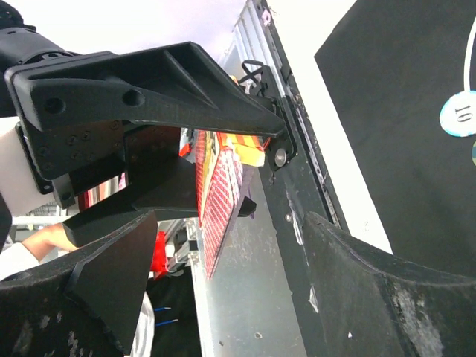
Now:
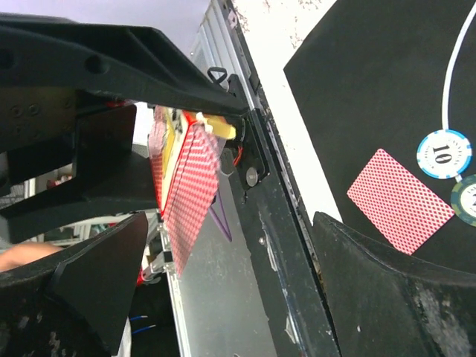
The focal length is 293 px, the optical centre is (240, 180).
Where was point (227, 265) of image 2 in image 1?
[252, 246]
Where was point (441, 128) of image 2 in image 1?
[463, 90]
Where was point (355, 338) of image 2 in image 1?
on the gripper
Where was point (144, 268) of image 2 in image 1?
[169, 259]
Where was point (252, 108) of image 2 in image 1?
[283, 96]
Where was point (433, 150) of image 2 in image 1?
[455, 111]
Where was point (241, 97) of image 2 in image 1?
[272, 86]
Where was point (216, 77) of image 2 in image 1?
[250, 70]
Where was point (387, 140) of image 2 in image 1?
[411, 109]
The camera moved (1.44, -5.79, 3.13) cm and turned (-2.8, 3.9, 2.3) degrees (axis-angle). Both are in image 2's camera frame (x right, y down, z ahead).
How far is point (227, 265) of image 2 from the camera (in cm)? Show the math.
In image 1: (252, 246)
Lens distortion: small
Corrected for the turn = (252, 246) rotated by (2.8, -3.9, -2.3) degrees = (234, 231)
Shift in y = 231 - 265 = -34 px
Pixels from centre = 231 - 180 = 51 px
Depth = (focal length * move down - pixels from centre * move ahead) / shift = (293 * (-5.79) - 51 * 3.13) / (-34) = (-1696.47 - 159.63) / (-34) = -1856.1 / (-34) = 54.6 cm
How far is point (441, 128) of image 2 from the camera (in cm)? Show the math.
In image 1: (463, 90)
Lens distortion: small
Corrected for the turn = (463, 90) rotated by (2.8, -3.9, -2.3) degrees = (432, 70)
Shift in y = 70 - 128 = -58 px
Pixels from centre = 70 - 180 = -110 px
Depth = (focal length * move down - pixels from centre * move ahead) / shift = (293 * (-5.79) - (-110) * 3.13) / (-58) = (-1696.47 - (-344.3)) / (-58) = -1352.17 / (-58) = 23.3 cm
